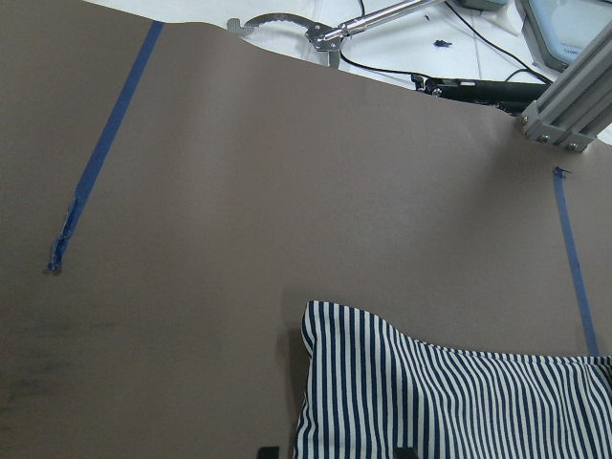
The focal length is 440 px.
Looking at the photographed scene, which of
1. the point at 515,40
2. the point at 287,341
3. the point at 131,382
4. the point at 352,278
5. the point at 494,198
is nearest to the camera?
the point at 131,382

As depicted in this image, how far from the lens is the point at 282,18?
0.594m

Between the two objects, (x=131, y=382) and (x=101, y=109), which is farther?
(x=101, y=109)

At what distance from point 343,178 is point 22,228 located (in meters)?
0.235

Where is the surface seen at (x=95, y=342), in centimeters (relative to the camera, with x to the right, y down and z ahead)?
(-12.6, 6.6, 26.5)

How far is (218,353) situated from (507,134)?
35.3cm

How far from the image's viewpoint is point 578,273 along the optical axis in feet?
1.251

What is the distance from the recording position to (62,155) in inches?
12.61

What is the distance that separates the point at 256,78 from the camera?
1.321 feet

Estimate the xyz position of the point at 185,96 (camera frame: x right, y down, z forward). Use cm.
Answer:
(-10.2, -11.4, 37.4)

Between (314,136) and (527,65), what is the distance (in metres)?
0.505

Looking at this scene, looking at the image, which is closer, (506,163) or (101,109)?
(101,109)

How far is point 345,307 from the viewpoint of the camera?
292 mm

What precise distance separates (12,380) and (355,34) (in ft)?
1.921

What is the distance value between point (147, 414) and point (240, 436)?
0.055m

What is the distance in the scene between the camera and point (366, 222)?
1.164ft

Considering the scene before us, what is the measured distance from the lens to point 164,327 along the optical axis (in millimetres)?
279

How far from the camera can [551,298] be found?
361 mm

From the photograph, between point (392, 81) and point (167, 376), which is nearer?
point (167, 376)

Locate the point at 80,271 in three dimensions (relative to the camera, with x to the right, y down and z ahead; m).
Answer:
(-0.144, 0.025, 0.284)

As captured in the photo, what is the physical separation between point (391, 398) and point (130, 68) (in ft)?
1.079

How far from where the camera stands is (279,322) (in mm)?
299

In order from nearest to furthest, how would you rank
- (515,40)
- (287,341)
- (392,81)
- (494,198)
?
(287,341) → (494,198) → (392,81) → (515,40)
